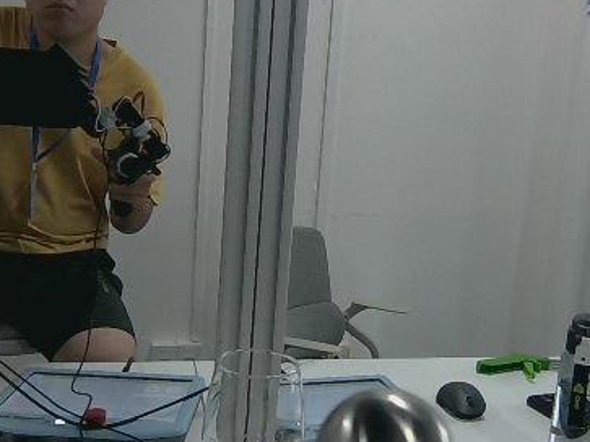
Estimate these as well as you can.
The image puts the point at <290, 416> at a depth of 0.55 m.
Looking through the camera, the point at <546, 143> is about 2.85 m away.
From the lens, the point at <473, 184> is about 2.87 m away.
